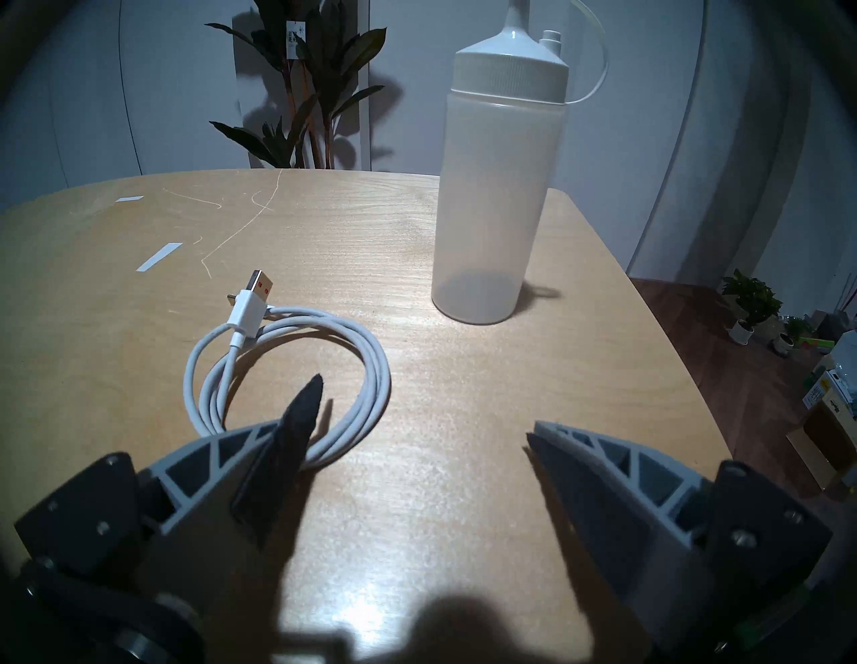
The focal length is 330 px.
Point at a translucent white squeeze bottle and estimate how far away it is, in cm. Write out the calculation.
Pixel: (496, 184)
Opposite edges: (443, 157), (555, 167)
Size in the image = sqrt((555 - 443)**2 + (167 - 157)**2) = 112 px
True size ~ 4.8 cm
Depth = focal length * true size / size in the image = 330 * 4.8 / 112 = 14.1 cm
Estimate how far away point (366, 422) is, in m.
0.128
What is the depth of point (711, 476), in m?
0.114
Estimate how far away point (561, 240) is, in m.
0.272
